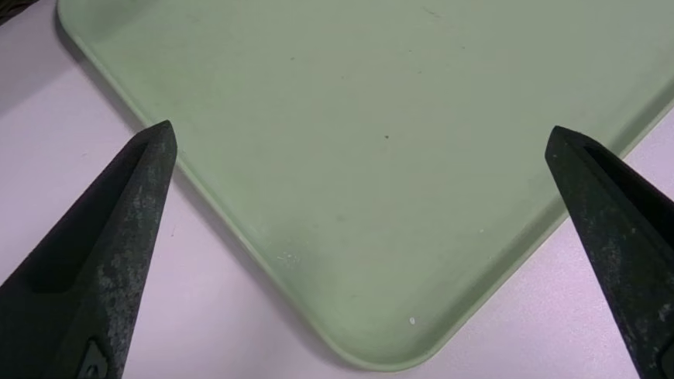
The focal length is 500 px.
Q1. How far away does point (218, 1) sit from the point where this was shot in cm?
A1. Approximately 27.0 cm.

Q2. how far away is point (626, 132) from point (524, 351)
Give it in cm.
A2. Approximately 12.5 cm.

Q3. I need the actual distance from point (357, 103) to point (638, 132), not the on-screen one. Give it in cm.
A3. Approximately 14.4 cm.

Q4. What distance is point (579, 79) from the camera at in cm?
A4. Approximately 26.9 cm.

